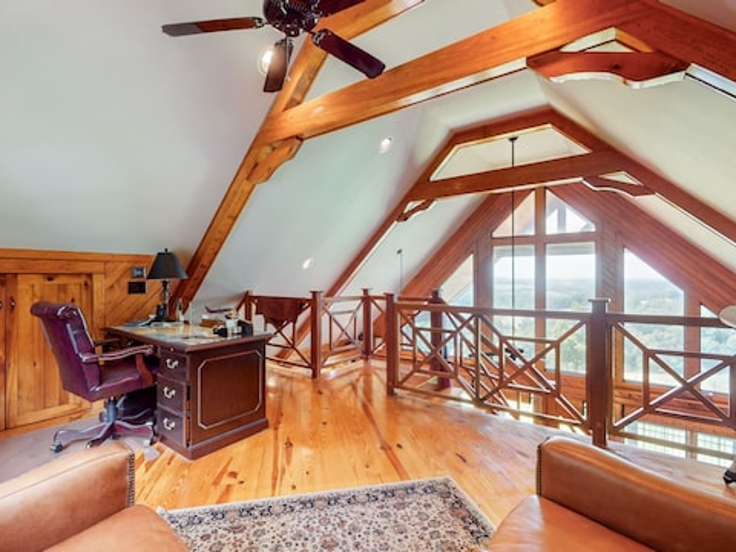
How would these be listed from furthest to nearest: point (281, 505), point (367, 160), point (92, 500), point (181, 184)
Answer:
1. point (367, 160)
2. point (181, 184)
3. point (281, 505)
4. point (92, 500)

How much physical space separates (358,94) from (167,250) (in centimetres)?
244

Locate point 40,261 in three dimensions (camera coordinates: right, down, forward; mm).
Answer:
(-2737, -121, 2899)

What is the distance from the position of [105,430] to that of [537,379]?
3.78 m

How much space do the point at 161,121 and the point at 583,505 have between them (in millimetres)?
3163

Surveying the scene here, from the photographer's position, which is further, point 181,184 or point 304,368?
point 304,368

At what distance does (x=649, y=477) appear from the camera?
51.3 inches

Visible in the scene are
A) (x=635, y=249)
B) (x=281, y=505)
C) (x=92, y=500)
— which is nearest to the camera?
(x=92, y=500)

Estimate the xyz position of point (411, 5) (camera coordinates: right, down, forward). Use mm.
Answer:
(230, -1494, 2059)

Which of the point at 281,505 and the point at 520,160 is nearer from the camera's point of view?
the point at 281,505

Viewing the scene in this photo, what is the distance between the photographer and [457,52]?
2.16 meters

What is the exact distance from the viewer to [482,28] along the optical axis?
2837 millimetres

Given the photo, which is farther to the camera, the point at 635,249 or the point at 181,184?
the point at 635,249

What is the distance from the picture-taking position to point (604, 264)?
20.2 feet

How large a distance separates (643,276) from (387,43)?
5.35 meters

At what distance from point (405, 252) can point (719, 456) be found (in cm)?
507

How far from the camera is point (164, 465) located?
2410 mm

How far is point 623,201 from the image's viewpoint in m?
6.01

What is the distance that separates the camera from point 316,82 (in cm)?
294

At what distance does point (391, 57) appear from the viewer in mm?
3131

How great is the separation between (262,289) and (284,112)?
2.72 metres

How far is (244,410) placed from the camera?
288 centimetres

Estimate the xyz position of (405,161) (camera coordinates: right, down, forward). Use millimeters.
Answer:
(459, -1475, 4811)
